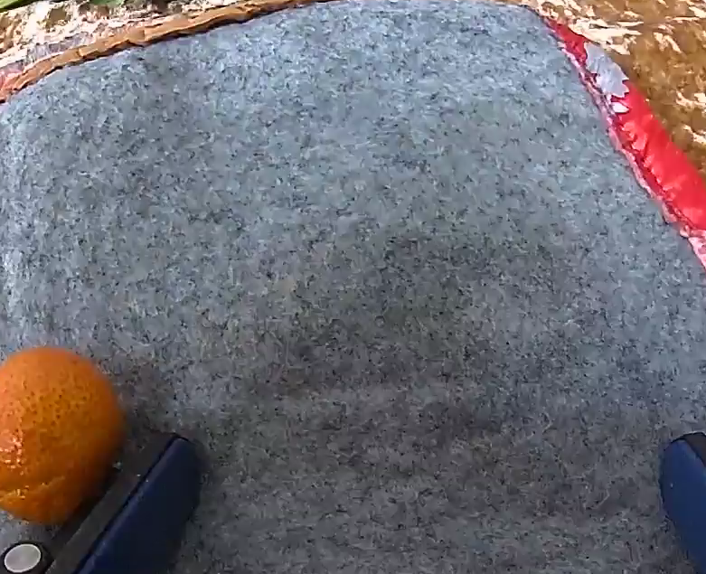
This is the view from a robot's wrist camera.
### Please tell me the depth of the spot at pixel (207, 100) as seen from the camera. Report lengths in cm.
14.8 centimeters

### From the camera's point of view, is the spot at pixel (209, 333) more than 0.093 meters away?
yes

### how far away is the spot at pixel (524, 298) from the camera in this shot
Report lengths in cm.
11.5 centimeters

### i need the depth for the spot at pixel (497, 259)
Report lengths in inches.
4.7 inches

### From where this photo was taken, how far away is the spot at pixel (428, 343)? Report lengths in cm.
11.2 centimeters

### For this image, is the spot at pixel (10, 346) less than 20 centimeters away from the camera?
yes

